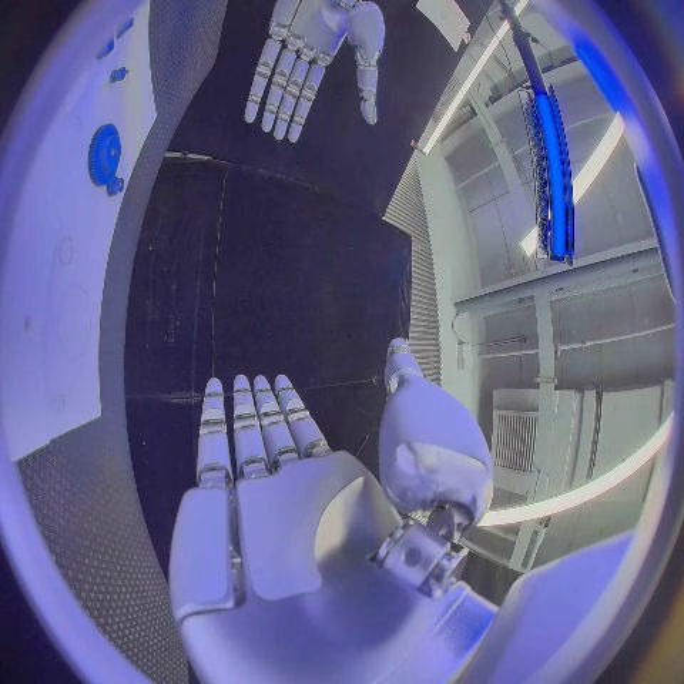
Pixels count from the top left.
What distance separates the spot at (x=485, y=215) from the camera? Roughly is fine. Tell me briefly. The camera sees the spot at (x=485, y=215) at a depth of 2.11 meters.
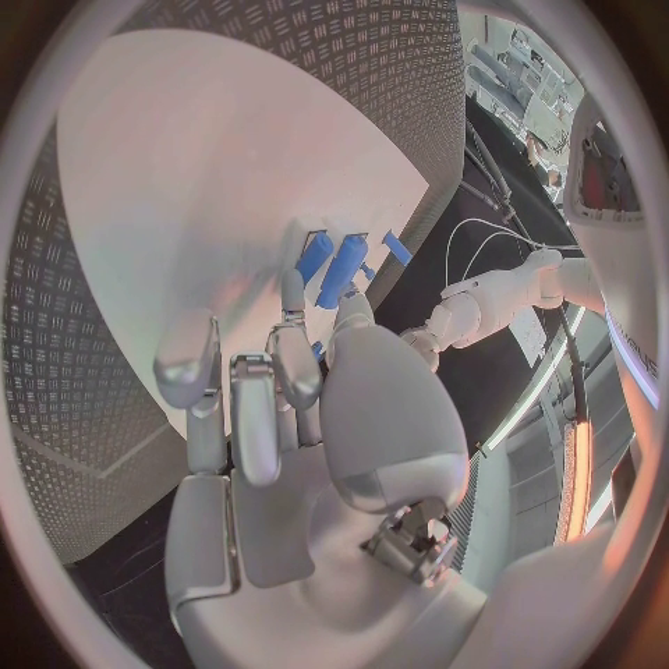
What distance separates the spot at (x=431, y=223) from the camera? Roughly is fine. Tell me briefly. The camera sees the spot at (x=431, y=223) at a depth of 0.52 meters.
